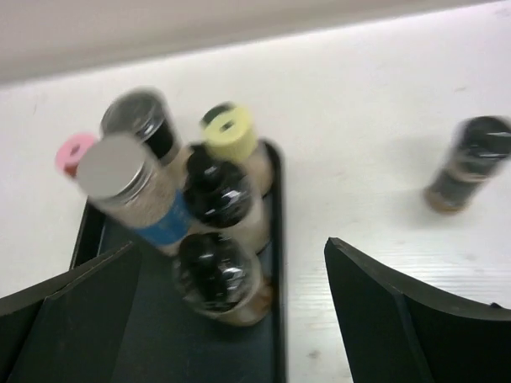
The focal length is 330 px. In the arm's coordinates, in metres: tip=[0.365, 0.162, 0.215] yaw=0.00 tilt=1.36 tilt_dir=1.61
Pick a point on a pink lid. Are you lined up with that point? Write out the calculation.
Pink lid: at (70, 153)
Spot straight below the gripper: (282, 315)
Offset right in the picture ~ -0.187 m
Offset up in the picture ~ 0.145 m
Picture right, in the arm's axes = (cos(yaw), sin(yaw)) = (cos(0.00), sin(0.00)) = (1.000, 0.000)
Picture up, in the arm's axes = (-sin(yaw), cos(yaw)) = (0.000, 1.000)
Move = offset right * picture right + offset up * picture up = -0.187 * (1.000, 0.000) + 0.145 * (0.000, 1.000) = (-0.187, 0.145) m
Target = tip + move = (0.365, 0.162) + (-0.187, 0.145) = (0.178, 0.307) m
Distance to move = sqrt((-0.187)**2 + 0.145**2) = 0.237 m
Lined up (within 0.02 m)? 0.237 >= 0.02, so no
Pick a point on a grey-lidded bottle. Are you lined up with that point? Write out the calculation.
Grey-lidded bottle: at (125, 181)
Spot straight below the gripper: (282, 315)
Offset right in the picture ~ -0.094 m
Offset up in the picture ~ 0.077 m
Picture right, in the arm's axes = (cos(yaw), sin(yaw)) = (cos(0.00), sin(0.00)) = (1.000, 0.000)
Picture up, in the arm's axes = (-sin(yaw), cos(yaw)) = (0.000, 1.000)
Move = offset right * picture right + offset up * picture up = -0.094 * (1.000, 0.000) + 0.077 * (0.000, 1.000) = (-0.094, 0.077) m
Target = tip + move = (0.365, 0.162) + (-0.094, 0.077) = (0.271, 0.239) m
Distance to move = sqrt((-0.094)**2 + 0.077**2) = 0.122 m
Lined up (within 0.02 m)? 0.122 >= 0.02, so no
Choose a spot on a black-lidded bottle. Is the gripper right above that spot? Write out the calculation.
Black-lidded bottle: at (221, 197)
Spot straight below the gripper: (282, 315)
Offset right in the picture ~ -0.027 m
Offset up in the picture ~ 0.068 m
Picture right, in the arm's axes = (cos(yaw), sin(yaw)) = (cos(0.00), sin(0.00)) = (1.000, 0.000)
Picture up, in the arm's axes = (-sin(yaw), cos(yaw)) = (0.000, 1.000)
Move = offset right * picture right + offset up * picture up = -0.027 * (1.000, 0.000) + 0.068 * (0.000, 1.000) = (-0.027, 0.068) m
Target = tip + move = (0.365, 0.162) + (-0.027, 0.068) = (0.338, 0.230) m
Distance to move = sqrt((-0.027)**2 + 0.068**2) = 0.073 m
Lined up (within 0.02 m)? 0.073 >= 0.02, so no
